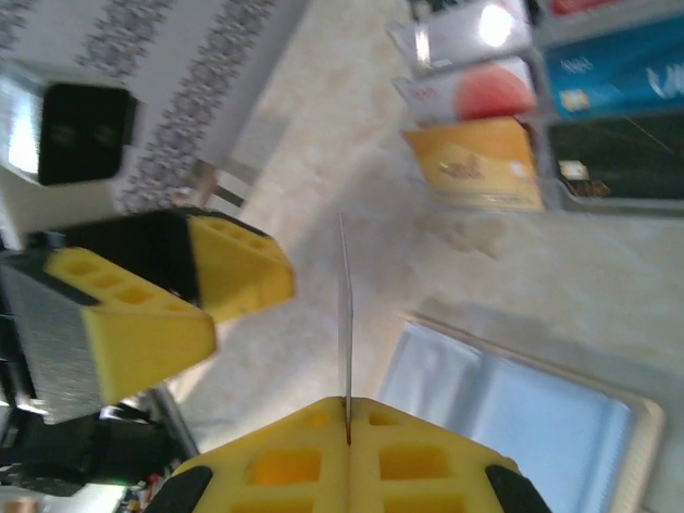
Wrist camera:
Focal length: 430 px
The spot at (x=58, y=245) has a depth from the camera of 172 mm.
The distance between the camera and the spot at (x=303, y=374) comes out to 349 mm.
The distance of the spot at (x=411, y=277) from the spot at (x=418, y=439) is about 240 mm.
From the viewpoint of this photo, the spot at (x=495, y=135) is 244 mm away.
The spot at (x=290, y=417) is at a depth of 80 mm.
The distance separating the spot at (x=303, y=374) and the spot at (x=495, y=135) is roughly 230 mm.
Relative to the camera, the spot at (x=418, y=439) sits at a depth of 72 mm.
